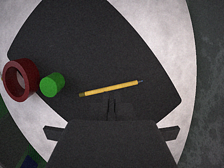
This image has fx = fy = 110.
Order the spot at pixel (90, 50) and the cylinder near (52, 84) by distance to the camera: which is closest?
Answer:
Should be the cylinder near (52, 84).
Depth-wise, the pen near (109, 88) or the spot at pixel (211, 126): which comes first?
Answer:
The pen near (109, 88) sits closer.
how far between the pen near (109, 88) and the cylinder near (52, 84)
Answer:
12.1 cm
